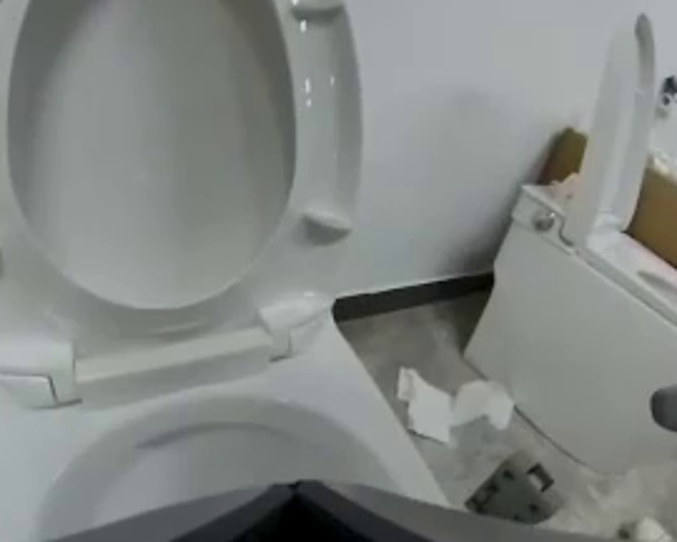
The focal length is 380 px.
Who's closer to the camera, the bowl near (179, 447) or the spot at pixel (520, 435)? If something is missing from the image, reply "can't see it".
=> Between the bowl near (179, 447) and the spot at pixel (520, 435), the one that comes first in depth is the bowl near (179, 447).
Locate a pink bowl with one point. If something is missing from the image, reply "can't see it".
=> can't see it
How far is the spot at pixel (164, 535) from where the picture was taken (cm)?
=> The scene depth at the spot at pixel (164, 535) is 6.7 cm.
